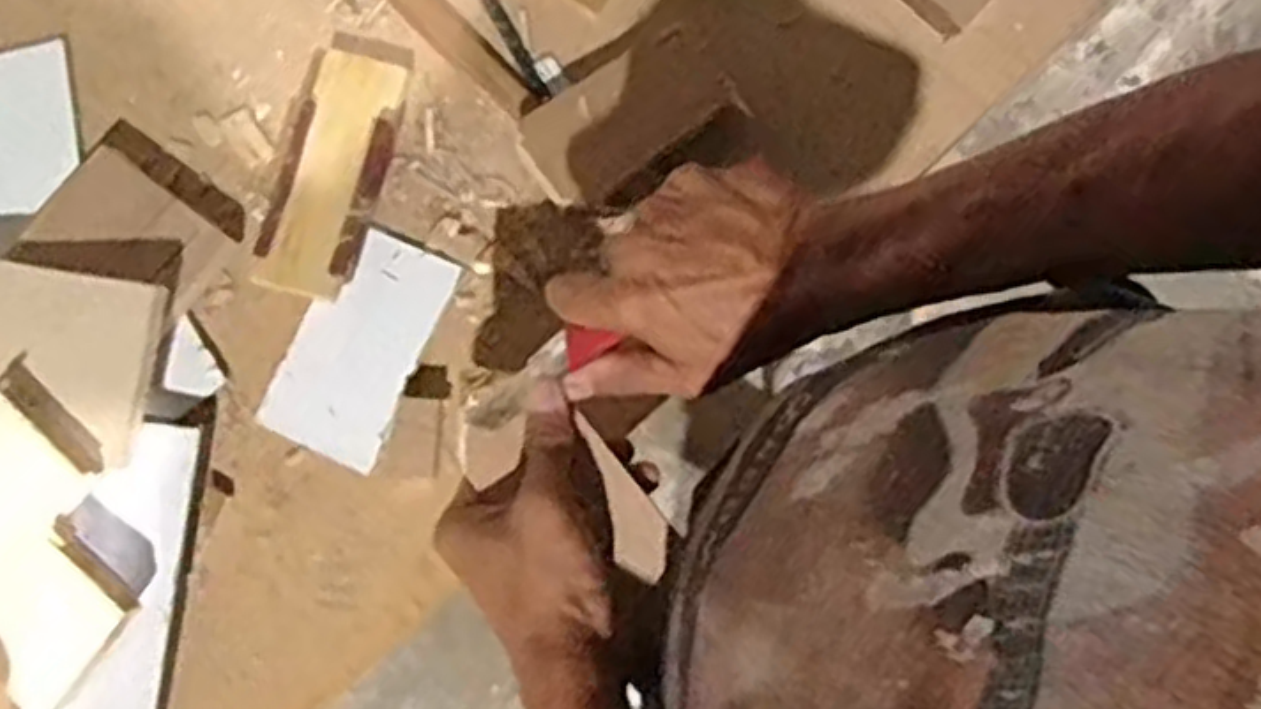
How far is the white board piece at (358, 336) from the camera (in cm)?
62.0
